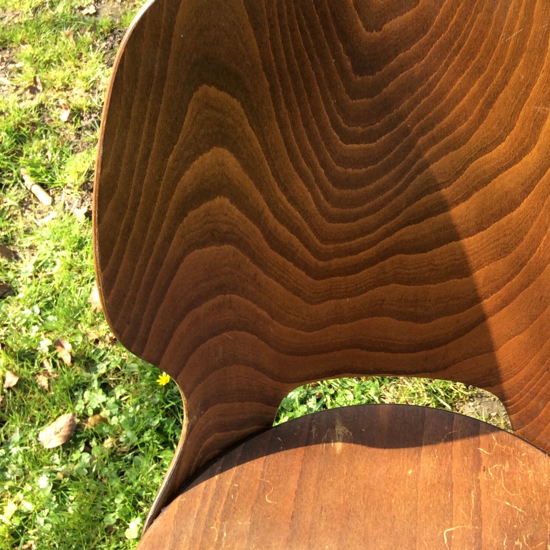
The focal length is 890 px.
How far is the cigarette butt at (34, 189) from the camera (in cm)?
145.5
